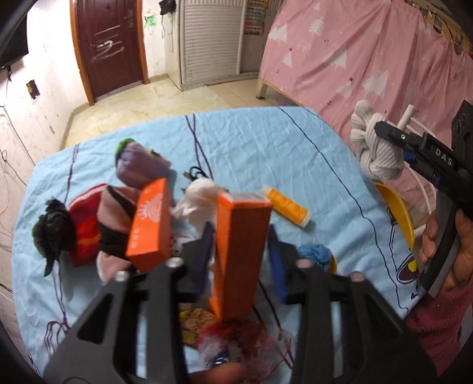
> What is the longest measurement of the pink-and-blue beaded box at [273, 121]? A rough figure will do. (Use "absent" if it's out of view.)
absent
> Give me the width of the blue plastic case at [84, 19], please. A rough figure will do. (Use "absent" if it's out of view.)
absent
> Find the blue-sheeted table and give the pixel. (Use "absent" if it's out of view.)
[251, 142]
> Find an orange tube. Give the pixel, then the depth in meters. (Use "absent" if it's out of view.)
[288, 208], 0.17 m
